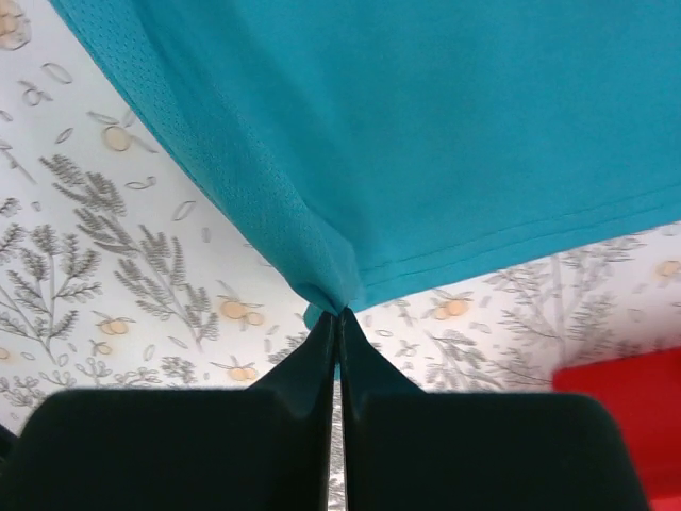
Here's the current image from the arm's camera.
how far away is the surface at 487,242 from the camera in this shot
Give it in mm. The camera is 178 mm from the surface at 487,242.
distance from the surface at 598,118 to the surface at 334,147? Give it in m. 0.095 m
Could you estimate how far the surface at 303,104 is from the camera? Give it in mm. Estimated at 142 mm.
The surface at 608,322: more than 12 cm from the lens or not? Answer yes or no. yes
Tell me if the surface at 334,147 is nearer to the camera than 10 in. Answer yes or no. yes
